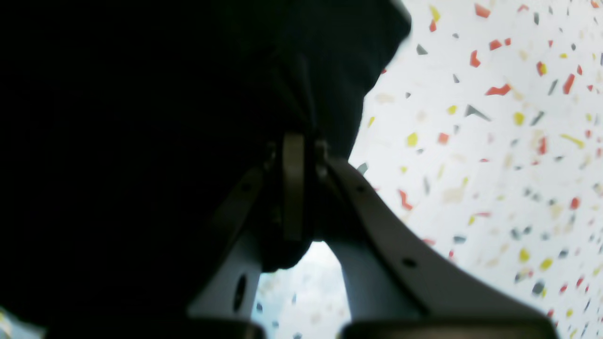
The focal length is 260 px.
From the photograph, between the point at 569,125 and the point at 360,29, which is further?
the point at 569,125

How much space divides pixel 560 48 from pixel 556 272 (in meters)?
0.187

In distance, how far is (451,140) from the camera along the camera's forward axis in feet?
0.642

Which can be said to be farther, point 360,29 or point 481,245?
point 481,245

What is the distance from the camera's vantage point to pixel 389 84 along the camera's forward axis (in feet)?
0.610

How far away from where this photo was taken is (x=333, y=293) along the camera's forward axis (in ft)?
0.619

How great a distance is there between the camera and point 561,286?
22.0cm

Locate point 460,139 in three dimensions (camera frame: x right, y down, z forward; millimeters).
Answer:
(121, -23, 197)

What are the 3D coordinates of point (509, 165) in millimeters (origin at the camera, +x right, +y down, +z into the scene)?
(166, -3, 204)

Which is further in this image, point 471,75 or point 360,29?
point 471,75

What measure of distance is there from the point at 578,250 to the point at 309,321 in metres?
0.241

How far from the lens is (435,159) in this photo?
195mm

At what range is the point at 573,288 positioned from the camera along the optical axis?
0.730 feet

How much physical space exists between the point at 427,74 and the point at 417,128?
1.58 inches

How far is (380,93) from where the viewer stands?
0.185 meters

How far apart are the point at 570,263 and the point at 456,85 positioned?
0.188 meters

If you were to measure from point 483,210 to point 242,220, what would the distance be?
0.208 m

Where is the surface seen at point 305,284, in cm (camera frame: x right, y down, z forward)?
(0.3, 8.2, 18.5)

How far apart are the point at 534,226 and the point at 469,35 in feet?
0.536

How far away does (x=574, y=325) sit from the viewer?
0.741ft

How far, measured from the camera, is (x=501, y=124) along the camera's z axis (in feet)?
0.659
